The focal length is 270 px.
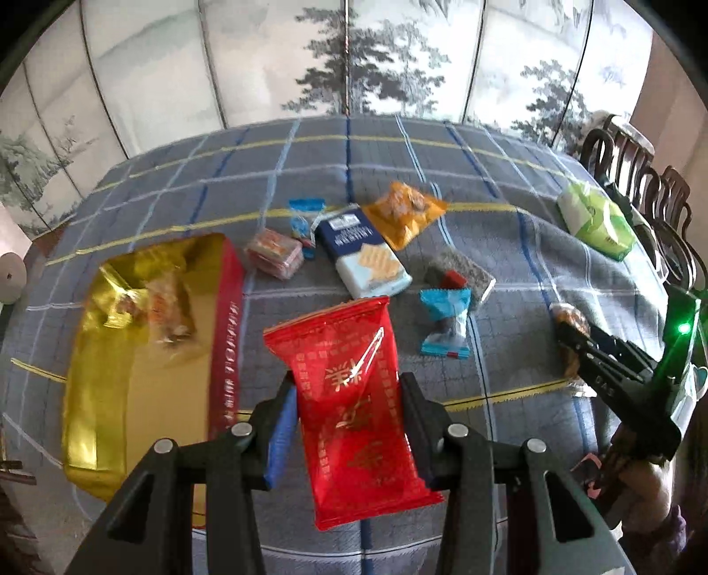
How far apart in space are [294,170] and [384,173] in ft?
0.423

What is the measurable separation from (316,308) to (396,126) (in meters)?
0.430

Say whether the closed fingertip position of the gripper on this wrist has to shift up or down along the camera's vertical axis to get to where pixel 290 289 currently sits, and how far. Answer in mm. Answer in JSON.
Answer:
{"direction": "up", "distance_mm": 50}

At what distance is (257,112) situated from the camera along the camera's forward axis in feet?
2.643

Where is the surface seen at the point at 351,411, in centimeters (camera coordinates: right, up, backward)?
(0.1, -4.3, -10.4)

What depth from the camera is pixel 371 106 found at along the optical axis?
31.64 inches

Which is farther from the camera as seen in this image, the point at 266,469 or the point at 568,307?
the point at 568,307

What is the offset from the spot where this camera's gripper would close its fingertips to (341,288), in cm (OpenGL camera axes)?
(-0.7, 5.0, -11.5)

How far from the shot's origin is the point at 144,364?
0.204m

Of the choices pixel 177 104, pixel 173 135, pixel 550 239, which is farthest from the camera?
pixel 173 135

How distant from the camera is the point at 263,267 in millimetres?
250

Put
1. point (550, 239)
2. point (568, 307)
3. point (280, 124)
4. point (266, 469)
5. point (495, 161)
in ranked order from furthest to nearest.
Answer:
point (280, 124)
point (495, 161)
point (550, 239)
point (568, 307)
point (266, 469)

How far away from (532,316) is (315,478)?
248 millimetres

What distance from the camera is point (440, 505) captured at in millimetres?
149

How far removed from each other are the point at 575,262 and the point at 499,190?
158 mm

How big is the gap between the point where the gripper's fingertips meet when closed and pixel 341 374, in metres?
0.023

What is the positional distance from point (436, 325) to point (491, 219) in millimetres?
169

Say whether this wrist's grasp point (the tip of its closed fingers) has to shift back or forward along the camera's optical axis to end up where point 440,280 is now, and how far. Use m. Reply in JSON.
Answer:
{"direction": "forward", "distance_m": 0.104}

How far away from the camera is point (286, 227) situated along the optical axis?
0.287m

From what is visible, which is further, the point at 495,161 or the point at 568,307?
the point at 495,161

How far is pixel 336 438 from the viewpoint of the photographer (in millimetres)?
102

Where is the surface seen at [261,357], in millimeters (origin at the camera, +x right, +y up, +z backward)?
(-72, -42, -212)

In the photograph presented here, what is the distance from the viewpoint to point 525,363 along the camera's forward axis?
0.206m

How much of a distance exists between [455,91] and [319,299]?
1075 millimetres

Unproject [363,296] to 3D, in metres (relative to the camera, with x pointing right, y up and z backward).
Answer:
(0.012, 0.008, -0.225)

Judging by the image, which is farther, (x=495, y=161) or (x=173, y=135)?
(x=173, y=135)

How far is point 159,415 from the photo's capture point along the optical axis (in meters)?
0.182
